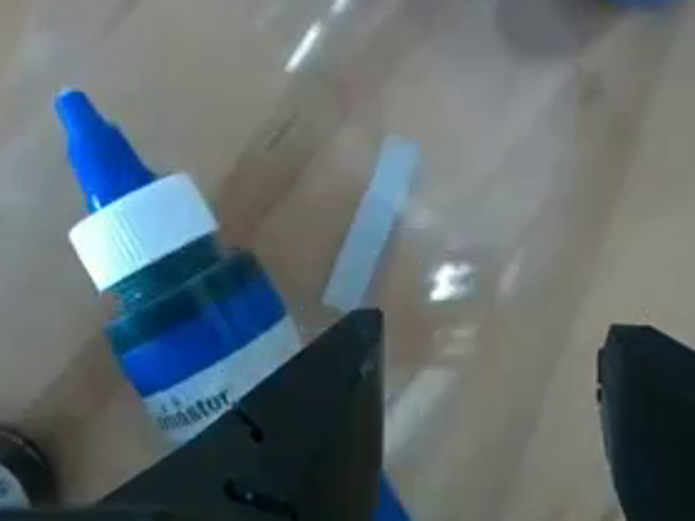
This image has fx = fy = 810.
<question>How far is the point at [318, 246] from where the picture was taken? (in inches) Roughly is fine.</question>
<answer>8in</answer>
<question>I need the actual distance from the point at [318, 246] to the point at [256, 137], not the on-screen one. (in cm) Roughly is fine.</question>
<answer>3cm</answer>
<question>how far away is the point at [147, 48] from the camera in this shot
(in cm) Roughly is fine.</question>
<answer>19cm</answer>
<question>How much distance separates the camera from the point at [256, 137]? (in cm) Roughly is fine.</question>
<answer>20cm</answer>
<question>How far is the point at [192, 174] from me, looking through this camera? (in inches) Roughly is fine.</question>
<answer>8in</answer>
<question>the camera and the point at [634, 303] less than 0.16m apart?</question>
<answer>No</answer>
